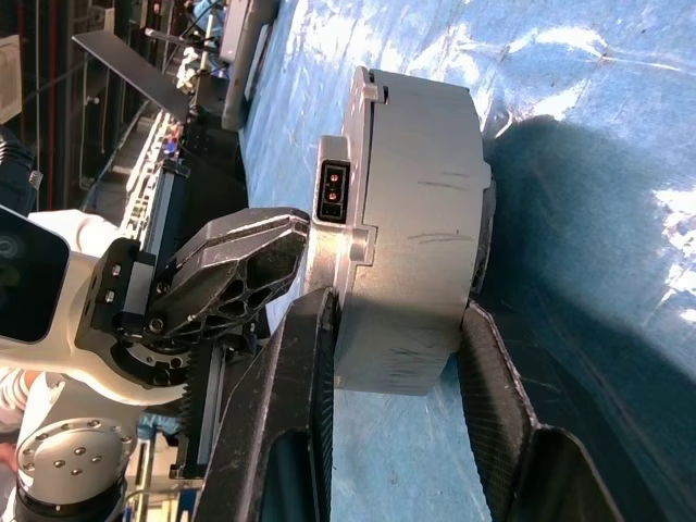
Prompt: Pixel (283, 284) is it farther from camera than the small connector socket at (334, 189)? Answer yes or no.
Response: yes

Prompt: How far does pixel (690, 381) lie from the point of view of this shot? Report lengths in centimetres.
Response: Roughly 6.9 centimetres from the viewpoint.

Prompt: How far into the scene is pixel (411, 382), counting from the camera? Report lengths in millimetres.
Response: The camera is 99 millimetres from pixel (411, 382).

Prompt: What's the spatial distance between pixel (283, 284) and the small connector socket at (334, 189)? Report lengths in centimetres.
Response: Just about 4.2 centimetres.

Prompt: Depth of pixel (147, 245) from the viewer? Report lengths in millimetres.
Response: I'd say 154 millimetres.

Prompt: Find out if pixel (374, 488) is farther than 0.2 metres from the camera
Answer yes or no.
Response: no

